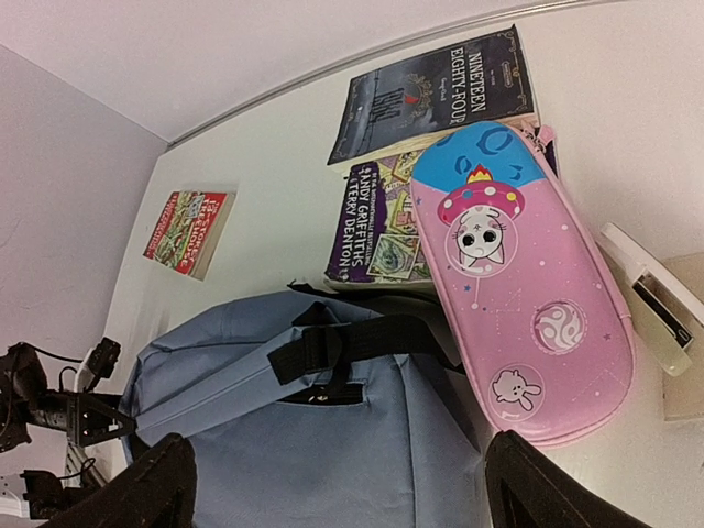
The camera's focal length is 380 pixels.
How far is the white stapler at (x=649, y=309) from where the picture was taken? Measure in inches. around 6.8in
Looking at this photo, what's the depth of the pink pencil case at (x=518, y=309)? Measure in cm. around 20.1cm
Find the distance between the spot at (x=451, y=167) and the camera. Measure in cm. around 25.3cm
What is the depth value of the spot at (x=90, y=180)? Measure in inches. around 27.4in
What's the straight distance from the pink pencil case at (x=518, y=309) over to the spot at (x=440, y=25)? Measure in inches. around 15.5in
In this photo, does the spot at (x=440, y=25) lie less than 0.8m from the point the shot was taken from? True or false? true
